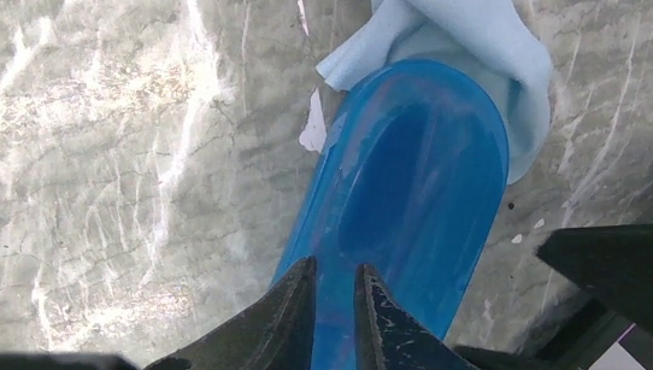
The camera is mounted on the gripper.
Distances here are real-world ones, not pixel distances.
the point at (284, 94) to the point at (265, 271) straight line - 2.5 in
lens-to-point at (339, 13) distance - 6.9 in
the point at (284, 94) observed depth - 7.1 in
